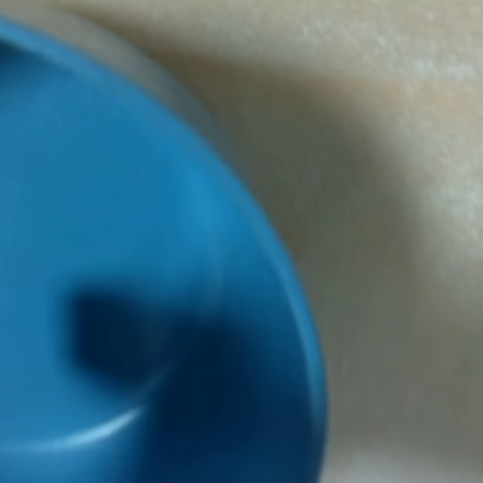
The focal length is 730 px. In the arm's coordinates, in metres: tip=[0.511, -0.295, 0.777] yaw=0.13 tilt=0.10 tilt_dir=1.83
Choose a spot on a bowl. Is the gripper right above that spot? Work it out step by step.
Bowl: pixel (39, 205)
Where the gripper would land: (220, 308)
Error right in the image ≈ -0.036 m
Error up in the image ≈ 0.019 m
Image right, in the arm's axes = (cos(yaw), sin(yaw)) = (cos(0.13), sin(0.13)) = (0.992, 0.130)
Image up, in the arm's axes = (-sin(yaw), cos(yaw)) = (-0.130, 0.992)
Move = error right × image right + error up × image up = -0.036 × (0.992, 0.130) + 0.019 × (-0.130, 0.992) = (-0.038, 0.014) m
Target = tip + move = (0.511, -0.295) + (-0.038, 0.014) = (0.473, -0.281) m
Length of the move = √((-0.038)² + 0.014²) = 0.040 m
Lined up (within 0.02 m)? 0.040 ≥ 0.02, so no
